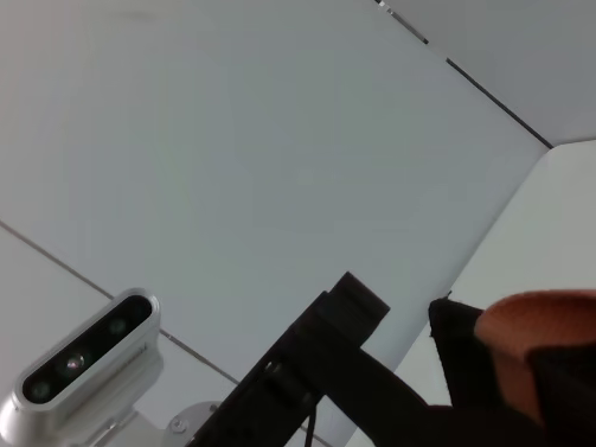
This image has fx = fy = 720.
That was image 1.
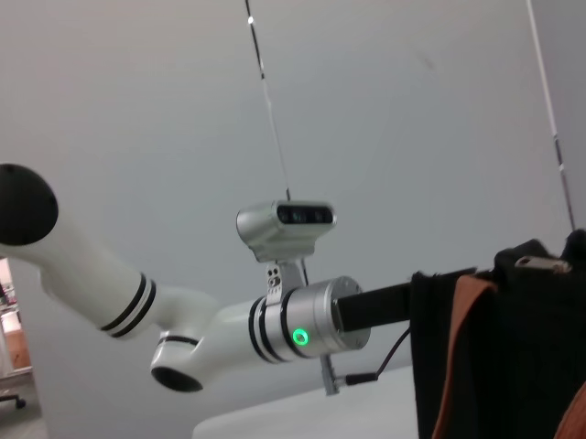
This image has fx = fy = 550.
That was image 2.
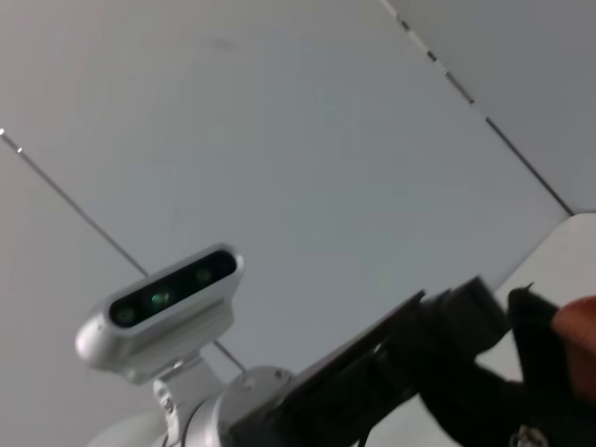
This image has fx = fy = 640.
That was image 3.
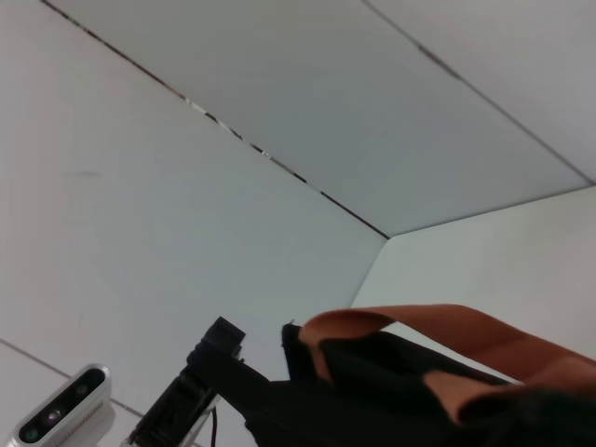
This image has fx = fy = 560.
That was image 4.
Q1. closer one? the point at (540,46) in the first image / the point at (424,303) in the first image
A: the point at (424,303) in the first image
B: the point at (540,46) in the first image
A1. B

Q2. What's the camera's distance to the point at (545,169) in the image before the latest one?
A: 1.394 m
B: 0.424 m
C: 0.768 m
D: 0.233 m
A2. C

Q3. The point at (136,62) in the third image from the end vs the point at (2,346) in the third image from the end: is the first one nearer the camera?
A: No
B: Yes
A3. B

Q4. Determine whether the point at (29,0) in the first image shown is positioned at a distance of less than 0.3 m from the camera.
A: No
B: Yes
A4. A

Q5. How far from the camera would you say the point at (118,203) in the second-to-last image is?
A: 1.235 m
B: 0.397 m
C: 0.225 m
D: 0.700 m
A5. D

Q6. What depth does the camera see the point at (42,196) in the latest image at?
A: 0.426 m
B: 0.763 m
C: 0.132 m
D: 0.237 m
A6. B

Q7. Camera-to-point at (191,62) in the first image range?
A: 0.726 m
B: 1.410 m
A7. A

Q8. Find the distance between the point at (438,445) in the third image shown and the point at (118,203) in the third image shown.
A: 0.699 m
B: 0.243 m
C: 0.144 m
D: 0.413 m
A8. D

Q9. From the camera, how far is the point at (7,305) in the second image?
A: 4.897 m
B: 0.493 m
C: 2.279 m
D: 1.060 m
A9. A

